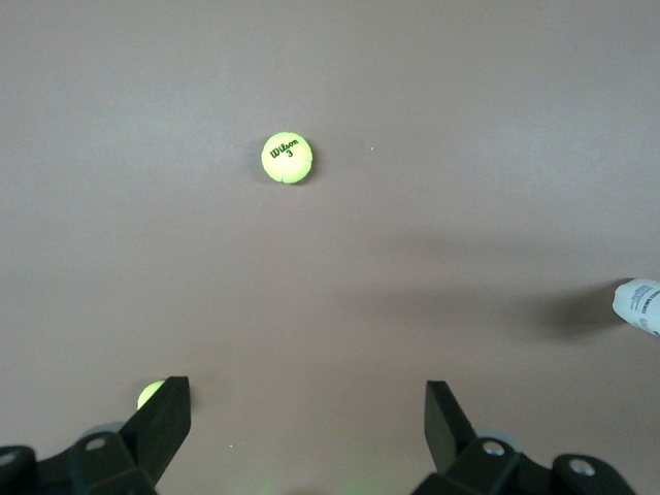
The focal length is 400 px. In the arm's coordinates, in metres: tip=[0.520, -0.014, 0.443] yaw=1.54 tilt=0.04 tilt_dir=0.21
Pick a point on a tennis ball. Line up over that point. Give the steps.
Tennis ball: at (287, 152)
Spot straight below the gripper: (323, 254)
Gap right in the image ≈ -0.044 m
Gap up in the image ≈ 0.146 m
Image right, in the arm's axes = (cos(yaw), sin(yaw)) = (cos(1.54), sin(1.54)) = (0.031, 1.000)
Image up, in the arm's axes = (-sin(yaw), cos(yaw)) = (-1.000, 0.031)
Move = gap right * image right + gap up * image up = -0.044 * (0.031, 1.000) + 0.146 * (-1.000, 0.031) = (-0.147, -0.039) m
New position = tip + move = (0.520, -0.014) + (-0.147, -0.039) = (0.373, -0.053) m
Distance to move = sqrt((-0.147)^2 + (-0.039)^2) = 0.152 m
Lined up already (within 0.02 m)? 0.152 >= 0.02, so no
